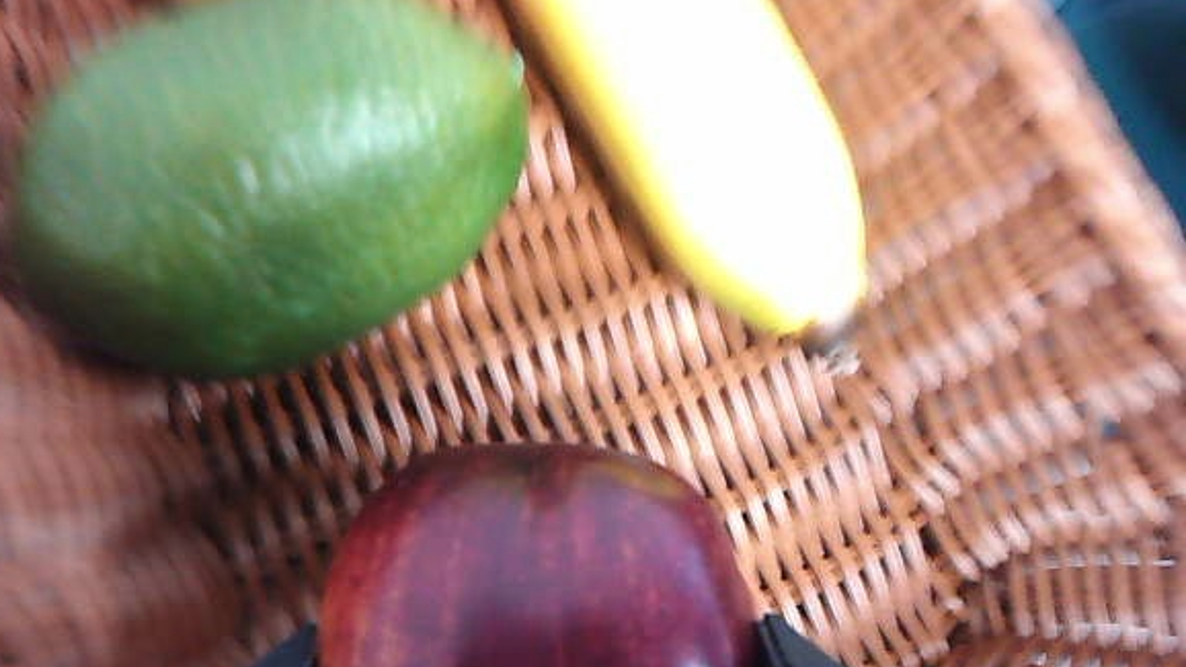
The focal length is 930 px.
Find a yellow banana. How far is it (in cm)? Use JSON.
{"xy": [659, 31], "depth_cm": 16.5}
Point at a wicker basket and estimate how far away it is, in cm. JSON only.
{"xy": [961, 509], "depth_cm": 18.5}
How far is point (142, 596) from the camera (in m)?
0.144
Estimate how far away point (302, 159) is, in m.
0.135
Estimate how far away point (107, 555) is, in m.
0.140
